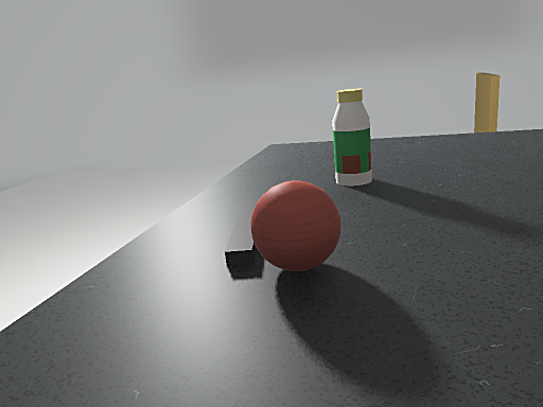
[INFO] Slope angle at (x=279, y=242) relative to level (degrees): 89
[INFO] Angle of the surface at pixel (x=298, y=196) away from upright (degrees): 57
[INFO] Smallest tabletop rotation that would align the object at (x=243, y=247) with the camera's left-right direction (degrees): 87
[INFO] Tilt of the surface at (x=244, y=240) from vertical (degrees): 90
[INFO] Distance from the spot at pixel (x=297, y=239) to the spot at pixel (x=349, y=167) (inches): 10.0
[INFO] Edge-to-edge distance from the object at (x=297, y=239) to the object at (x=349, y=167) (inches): 7.5
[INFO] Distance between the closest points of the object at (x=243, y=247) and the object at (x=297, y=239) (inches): 0.4
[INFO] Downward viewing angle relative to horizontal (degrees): 17
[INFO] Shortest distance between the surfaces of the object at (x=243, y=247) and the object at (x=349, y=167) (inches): 4.8
